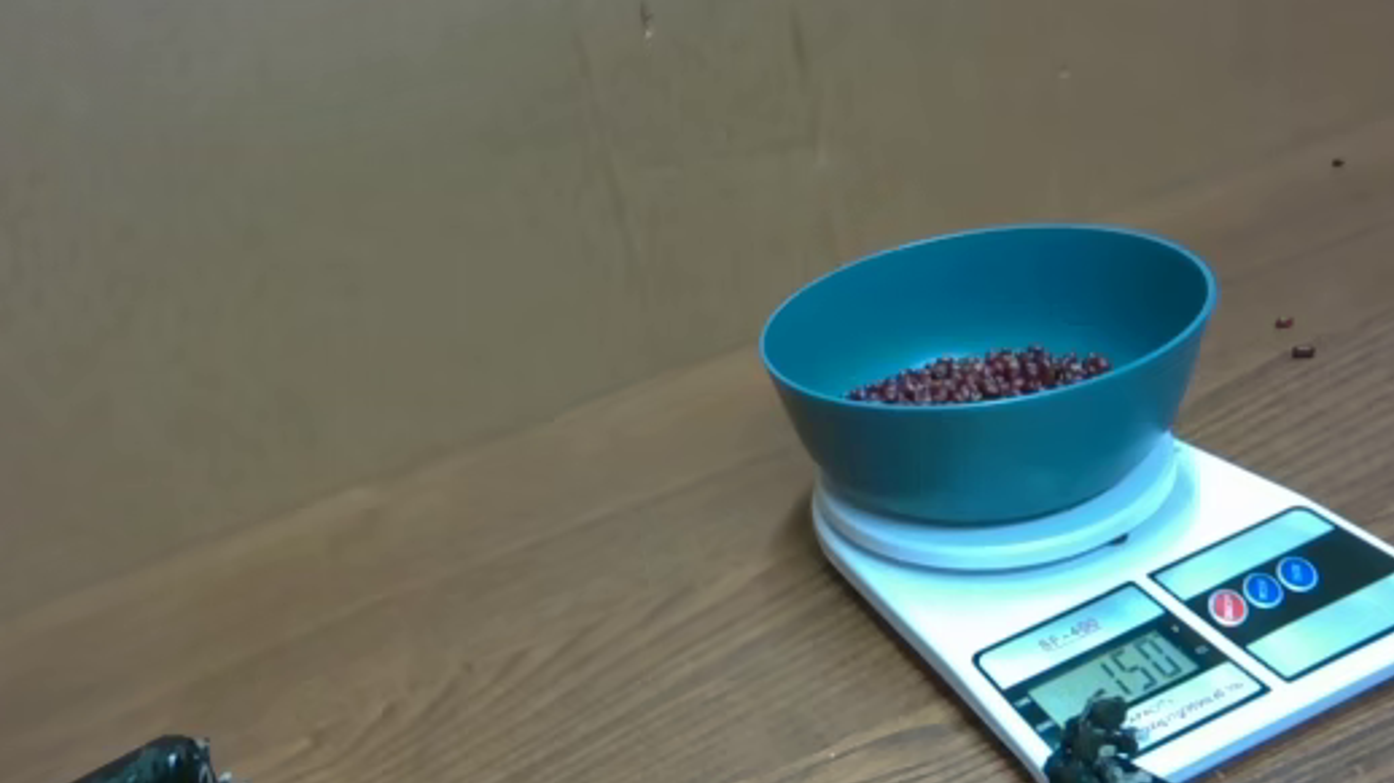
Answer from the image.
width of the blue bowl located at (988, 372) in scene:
5.4 inches
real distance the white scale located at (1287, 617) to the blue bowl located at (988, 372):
6.1 inches
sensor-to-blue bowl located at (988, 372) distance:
15.5 inches
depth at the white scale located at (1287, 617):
11.0 inches
